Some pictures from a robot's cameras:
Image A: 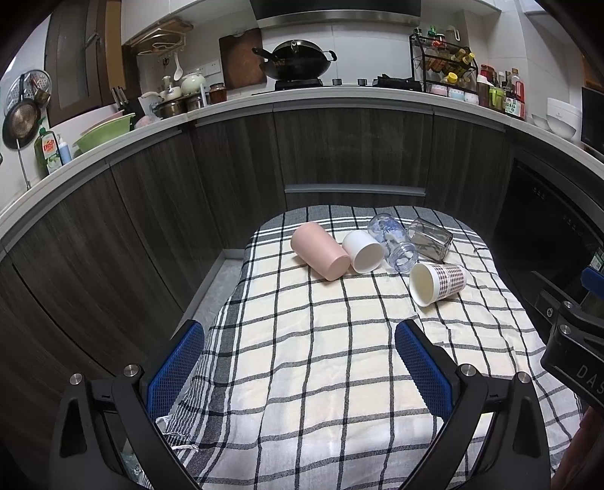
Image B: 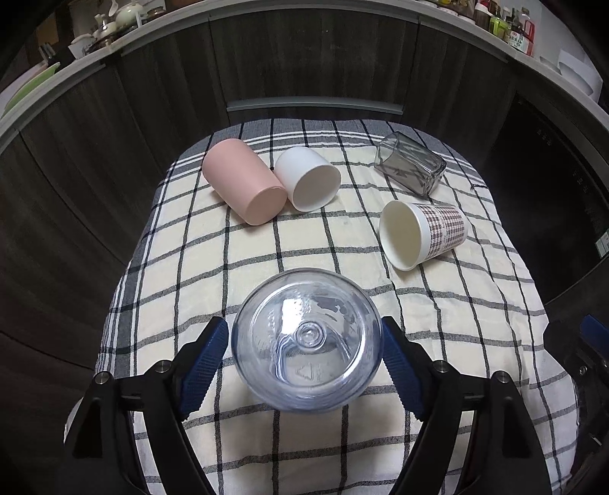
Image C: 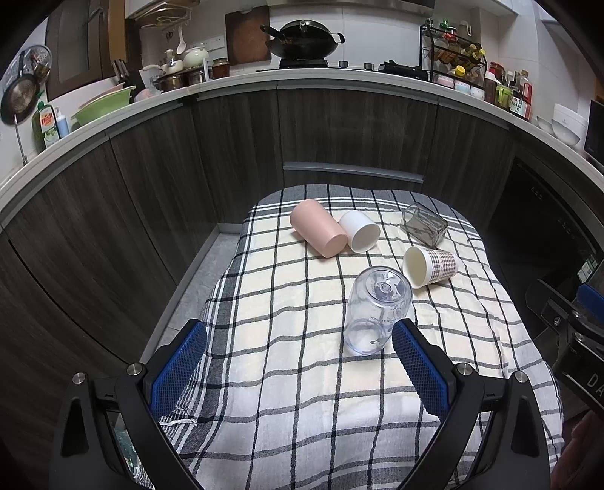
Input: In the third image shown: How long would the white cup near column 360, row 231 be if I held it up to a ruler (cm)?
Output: 8.5
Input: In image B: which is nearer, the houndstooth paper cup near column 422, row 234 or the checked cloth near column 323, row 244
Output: houndstooth paper cup
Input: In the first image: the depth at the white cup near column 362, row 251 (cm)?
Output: 40.0
